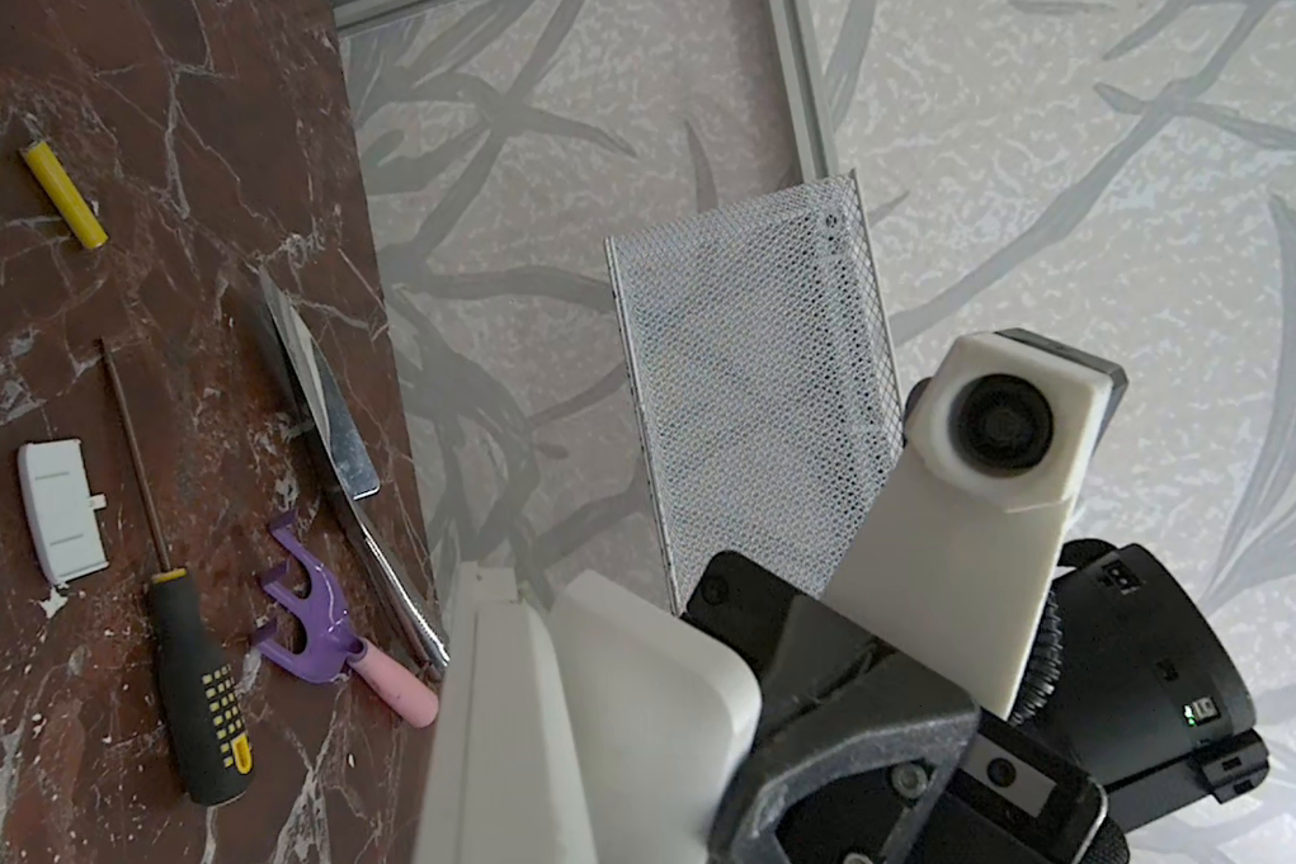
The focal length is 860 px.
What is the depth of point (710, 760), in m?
0.136
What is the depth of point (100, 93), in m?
0.396
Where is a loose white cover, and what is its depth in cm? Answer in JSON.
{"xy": [61, 508], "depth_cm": 32.3}
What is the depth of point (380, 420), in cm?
65.8
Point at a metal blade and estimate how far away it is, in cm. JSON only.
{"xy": [328, 412], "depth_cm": 52.3}
